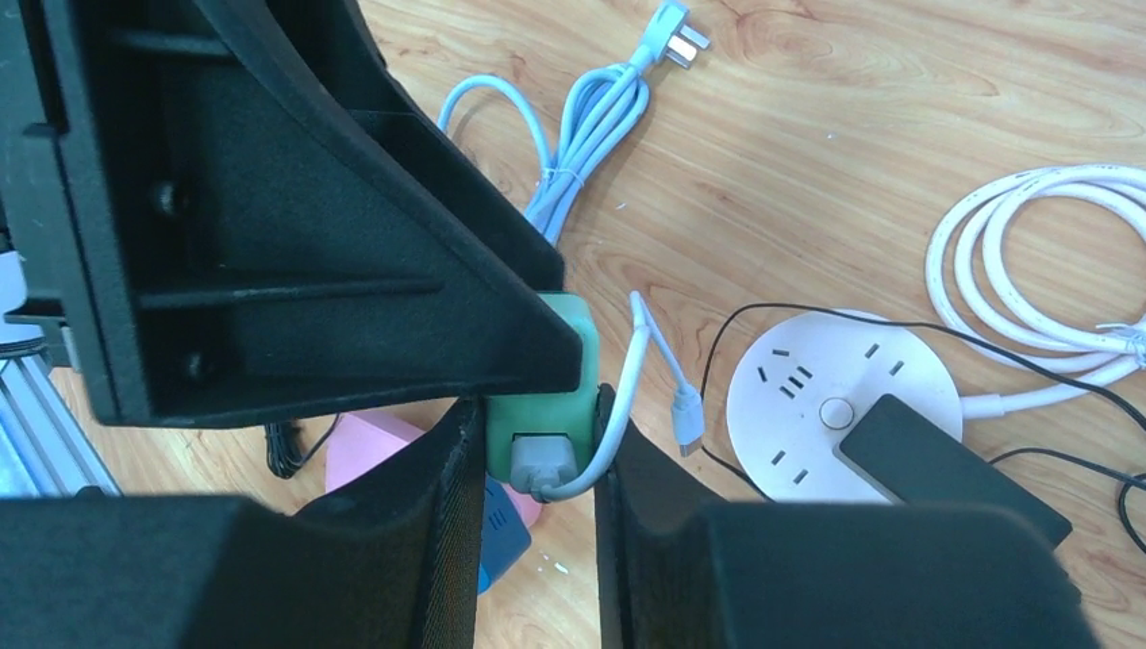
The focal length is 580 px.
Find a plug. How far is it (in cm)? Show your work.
Location: (670, 39)
Endpoints: (646, 28), (693, 59)
Span in pixels = sqrt((693 - 646)^2 + (59 - 28)^2) = 56 px
Actual span ≈ 3.6 cm
Depth = focal length * actual span / span in pixels = 580 * 3.6 / 56 = 37.3 cm
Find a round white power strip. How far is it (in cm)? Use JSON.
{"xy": [825, 364], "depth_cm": 27.6}
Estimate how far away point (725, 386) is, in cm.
32.0
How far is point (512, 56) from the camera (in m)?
0.430
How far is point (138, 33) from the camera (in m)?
0.084
